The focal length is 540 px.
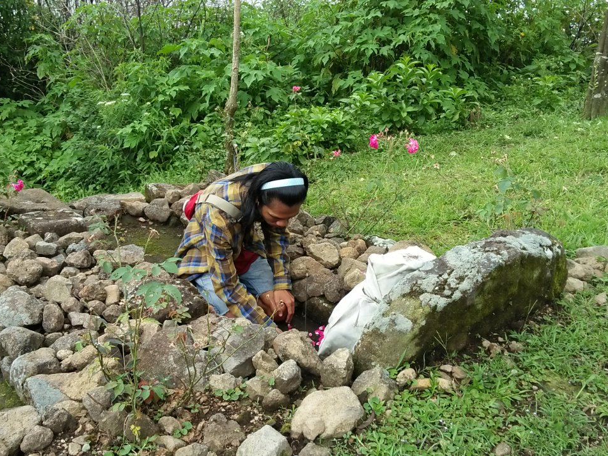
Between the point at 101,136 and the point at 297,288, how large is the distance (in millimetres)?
3753

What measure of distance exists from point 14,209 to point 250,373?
2722mm

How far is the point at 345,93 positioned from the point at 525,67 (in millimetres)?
2789

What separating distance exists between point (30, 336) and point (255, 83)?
166 inches

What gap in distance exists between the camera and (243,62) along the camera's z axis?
20.2 ft

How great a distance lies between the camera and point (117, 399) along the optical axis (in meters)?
2.12

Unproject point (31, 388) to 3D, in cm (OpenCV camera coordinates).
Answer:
(-112, 66, 218)

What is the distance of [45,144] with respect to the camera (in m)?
6.74

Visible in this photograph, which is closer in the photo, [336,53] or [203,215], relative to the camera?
[203,215]

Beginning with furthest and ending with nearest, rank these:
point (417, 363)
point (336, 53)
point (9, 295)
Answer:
point (336, 53) → point (9, 295) → point (417, 363)

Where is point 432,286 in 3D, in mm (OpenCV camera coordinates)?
(544, 247, 2295)

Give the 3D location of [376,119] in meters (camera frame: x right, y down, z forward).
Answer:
(0.77, -1.16, 5.75)

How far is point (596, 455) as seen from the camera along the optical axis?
73.8 inches

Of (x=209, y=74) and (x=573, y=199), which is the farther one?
(x=209, y=74)

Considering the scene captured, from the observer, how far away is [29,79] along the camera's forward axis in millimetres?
8151

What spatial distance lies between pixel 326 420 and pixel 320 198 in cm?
249

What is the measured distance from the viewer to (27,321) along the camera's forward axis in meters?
2.74

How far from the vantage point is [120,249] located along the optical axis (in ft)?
11.5

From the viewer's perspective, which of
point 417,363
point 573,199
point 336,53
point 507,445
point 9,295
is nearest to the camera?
point 507,445

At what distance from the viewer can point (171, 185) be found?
15.2 ft

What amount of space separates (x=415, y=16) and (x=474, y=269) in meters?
5.07

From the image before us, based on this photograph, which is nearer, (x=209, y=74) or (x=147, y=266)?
(x=147, y=266)

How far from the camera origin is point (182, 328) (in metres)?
2.57
